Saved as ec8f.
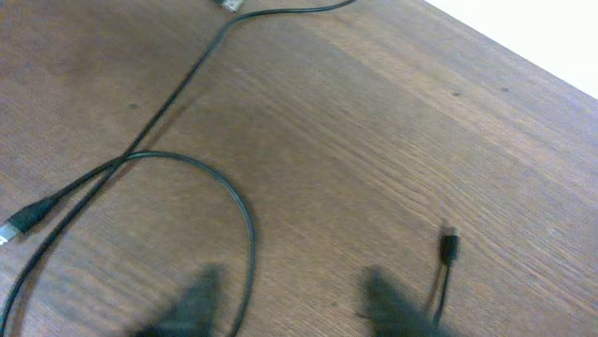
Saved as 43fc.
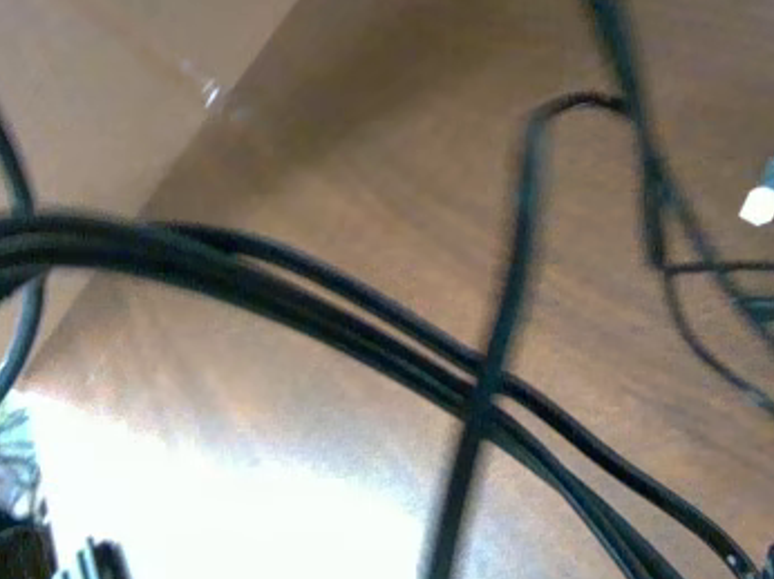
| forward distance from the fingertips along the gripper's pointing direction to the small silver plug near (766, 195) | 241 mm |
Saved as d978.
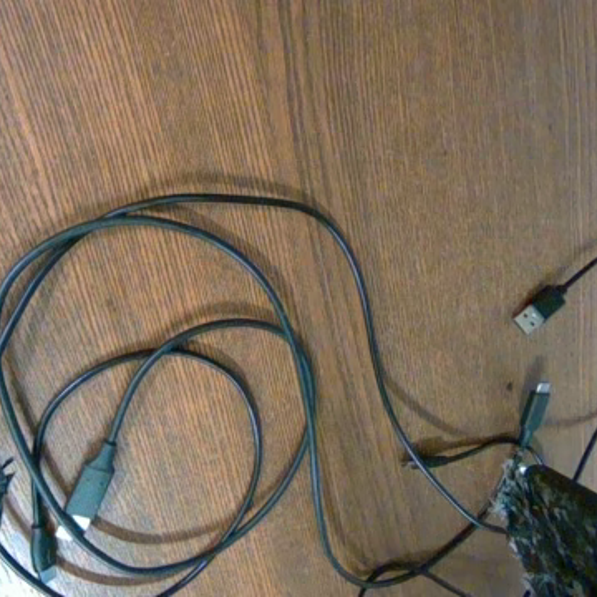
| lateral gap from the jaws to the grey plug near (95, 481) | 76 mm left |
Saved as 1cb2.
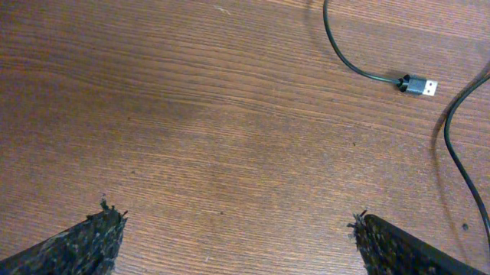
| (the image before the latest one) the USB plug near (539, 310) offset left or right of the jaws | 159 mm right |
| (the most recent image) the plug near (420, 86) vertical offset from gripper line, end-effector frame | 19 mm up |
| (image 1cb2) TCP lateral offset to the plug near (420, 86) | 149 mm right |
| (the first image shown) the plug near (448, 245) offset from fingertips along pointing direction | 98 mm |
